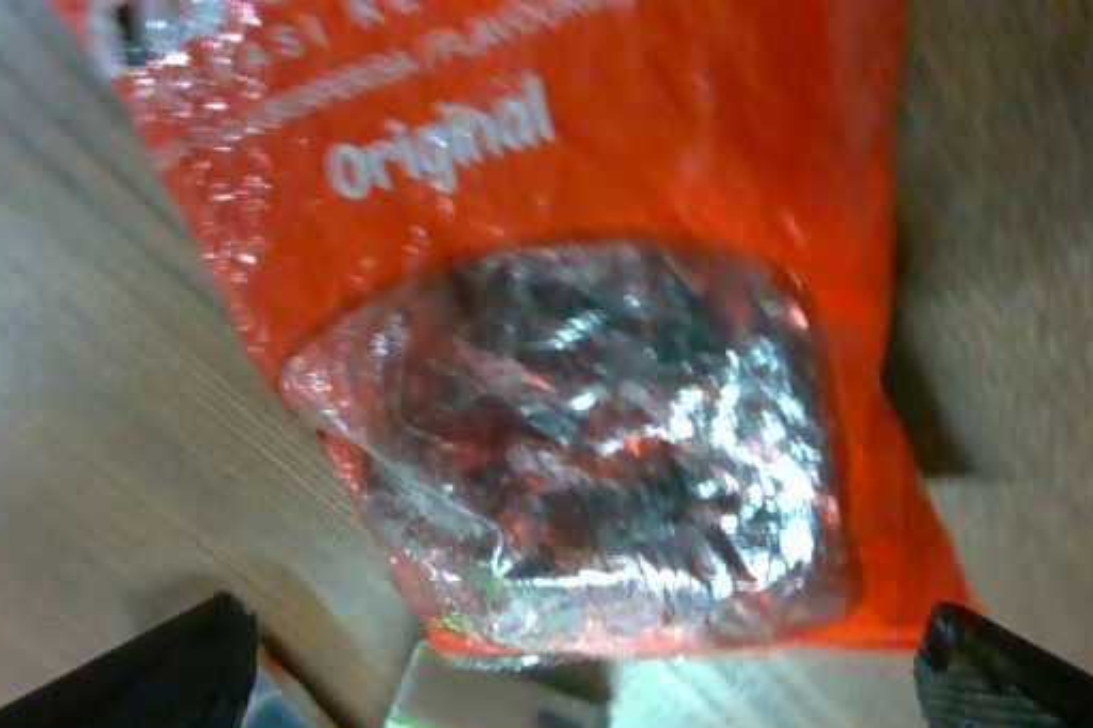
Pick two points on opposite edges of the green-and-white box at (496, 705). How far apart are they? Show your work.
Physical span ≈ 5.6 cm
Edges: (391, 705), (609, 705)
Span in pixels = 609 − 391 = 218 px
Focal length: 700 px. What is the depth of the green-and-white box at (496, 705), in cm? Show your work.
Depth = focal length × physical span / span in pixels = 700 × 5.6 / 218 = 18.0 cm
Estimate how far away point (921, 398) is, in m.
0.123
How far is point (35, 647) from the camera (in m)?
0.223
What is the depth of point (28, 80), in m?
0.127
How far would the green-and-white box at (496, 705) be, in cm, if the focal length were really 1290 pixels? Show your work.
Depth = focal length × physical span / span in pixels = 1290 × 5.6 / 218 = 33.1 cm
